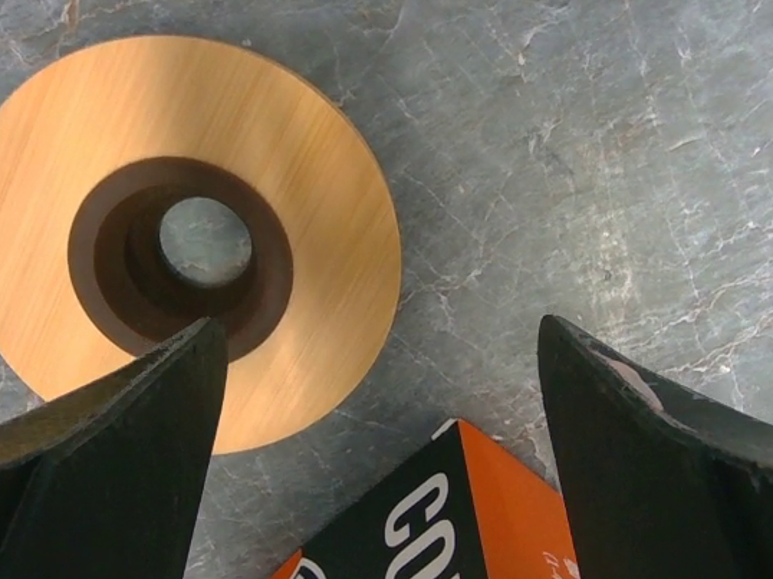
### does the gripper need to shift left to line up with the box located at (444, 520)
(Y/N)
N

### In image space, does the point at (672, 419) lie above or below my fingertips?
below

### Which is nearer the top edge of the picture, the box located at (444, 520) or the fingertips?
the fingertips

